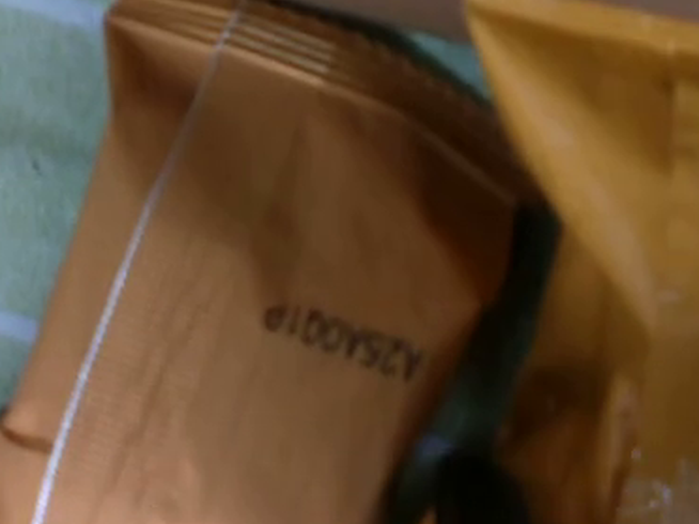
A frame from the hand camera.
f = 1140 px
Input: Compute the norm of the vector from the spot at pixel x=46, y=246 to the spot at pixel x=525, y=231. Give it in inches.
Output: It comes to 2.3 in.
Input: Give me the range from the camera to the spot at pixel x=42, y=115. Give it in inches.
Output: It's about 5.4 in away.
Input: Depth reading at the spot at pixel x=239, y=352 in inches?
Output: 4.7 in or so.
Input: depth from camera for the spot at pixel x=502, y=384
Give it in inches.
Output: About 5.5 in.
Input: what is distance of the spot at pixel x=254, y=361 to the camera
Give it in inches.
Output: The camera is 4.7 in from the spot at pixel x=254, y=361.
